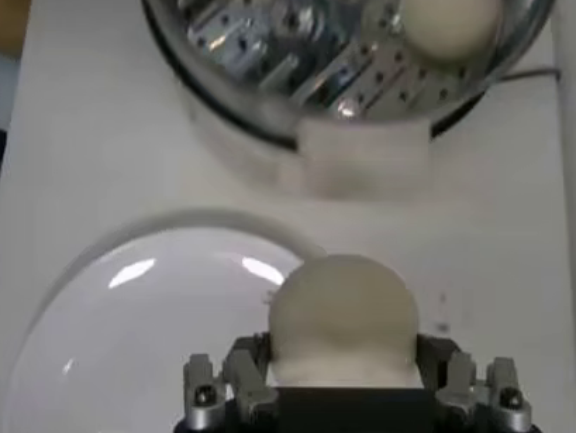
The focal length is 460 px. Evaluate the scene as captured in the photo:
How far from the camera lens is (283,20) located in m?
0.36

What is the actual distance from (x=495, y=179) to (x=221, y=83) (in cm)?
34.0

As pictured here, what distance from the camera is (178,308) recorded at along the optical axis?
0.44 m

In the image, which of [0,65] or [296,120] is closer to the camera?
[296,120]

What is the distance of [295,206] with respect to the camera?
18.94 inches

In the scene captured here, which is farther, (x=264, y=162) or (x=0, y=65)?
(x=0, y=65)

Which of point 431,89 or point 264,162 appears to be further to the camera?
point 264,162

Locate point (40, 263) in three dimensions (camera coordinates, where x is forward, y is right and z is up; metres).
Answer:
(0.453, -0.235, -0.045)

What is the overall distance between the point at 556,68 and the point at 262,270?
42.4 cm

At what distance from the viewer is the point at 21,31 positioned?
131.9cm

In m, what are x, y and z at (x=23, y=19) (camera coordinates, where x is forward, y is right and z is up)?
(1.328, -0.720, 0.537)

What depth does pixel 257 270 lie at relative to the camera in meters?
0.45

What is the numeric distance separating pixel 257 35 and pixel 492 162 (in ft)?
1.00

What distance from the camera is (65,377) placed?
419 millimetres

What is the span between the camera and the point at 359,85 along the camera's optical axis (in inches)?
13.89

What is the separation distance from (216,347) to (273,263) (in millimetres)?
97

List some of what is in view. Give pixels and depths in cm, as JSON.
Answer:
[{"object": "steamer", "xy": [344, 57], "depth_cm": 35.7}]

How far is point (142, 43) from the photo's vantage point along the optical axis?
511 millimetres
